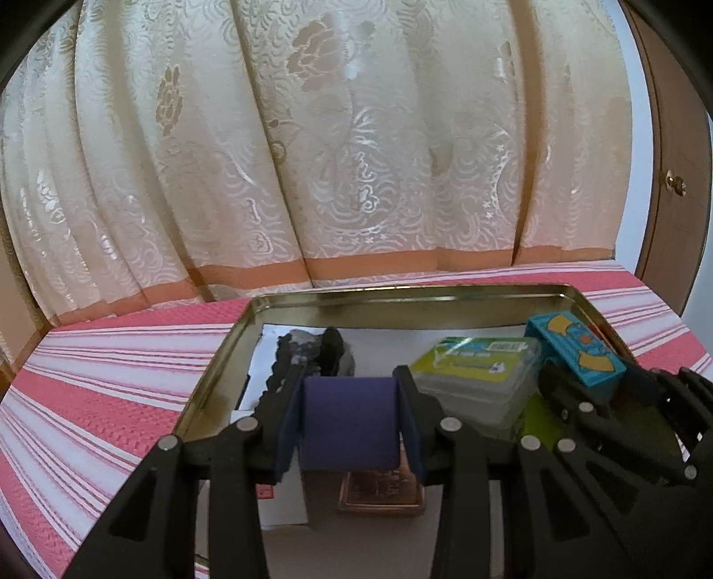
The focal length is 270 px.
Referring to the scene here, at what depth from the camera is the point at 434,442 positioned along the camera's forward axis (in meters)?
0.071

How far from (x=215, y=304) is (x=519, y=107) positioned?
0.433 meters

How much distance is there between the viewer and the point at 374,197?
265 mm

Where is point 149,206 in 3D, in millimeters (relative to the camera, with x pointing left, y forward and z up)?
(235, 243, 116)

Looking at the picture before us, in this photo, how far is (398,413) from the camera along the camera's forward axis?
0.098 m

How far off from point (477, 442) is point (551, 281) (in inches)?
12.74

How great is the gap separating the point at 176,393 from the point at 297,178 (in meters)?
0.240

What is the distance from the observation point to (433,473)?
2.48 inches

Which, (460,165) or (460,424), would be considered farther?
(460,165)

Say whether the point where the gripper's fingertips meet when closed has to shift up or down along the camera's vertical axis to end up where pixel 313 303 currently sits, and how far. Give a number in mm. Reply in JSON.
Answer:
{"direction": "up", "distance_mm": 36}

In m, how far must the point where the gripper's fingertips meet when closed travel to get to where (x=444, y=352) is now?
0.074

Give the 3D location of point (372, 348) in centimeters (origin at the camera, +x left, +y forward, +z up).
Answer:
(-1.9, 21.7, -3.5)

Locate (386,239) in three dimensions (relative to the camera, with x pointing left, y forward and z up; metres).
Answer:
(-0.042, 0.297, 0.073)

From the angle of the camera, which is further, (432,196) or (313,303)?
(432,196)

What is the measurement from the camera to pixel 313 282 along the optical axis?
330 mm

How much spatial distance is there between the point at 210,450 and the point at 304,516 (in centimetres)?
6.1

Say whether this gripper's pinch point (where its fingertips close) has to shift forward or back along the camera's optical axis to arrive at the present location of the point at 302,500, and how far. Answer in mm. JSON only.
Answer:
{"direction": "back", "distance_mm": 29}

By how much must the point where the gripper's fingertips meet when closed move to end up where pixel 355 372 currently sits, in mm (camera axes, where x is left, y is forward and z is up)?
(-6, 70, -16)

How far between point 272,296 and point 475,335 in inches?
6.88

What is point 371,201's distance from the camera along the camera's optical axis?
0.268m

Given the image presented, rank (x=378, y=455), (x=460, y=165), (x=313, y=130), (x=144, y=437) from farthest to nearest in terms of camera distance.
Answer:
1. (x=460, y=165)
2. (x=313, y=130)
3. (x=144, y=437)
4. (x=378, y=455)

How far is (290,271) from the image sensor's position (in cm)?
31.0

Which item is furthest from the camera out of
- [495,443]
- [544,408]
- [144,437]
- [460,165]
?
[460,165]

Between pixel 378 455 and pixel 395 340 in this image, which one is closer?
pixel 378 455

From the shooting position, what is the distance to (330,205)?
10.77 inches

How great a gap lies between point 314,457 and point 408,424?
38mm

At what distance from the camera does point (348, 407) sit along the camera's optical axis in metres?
0.100
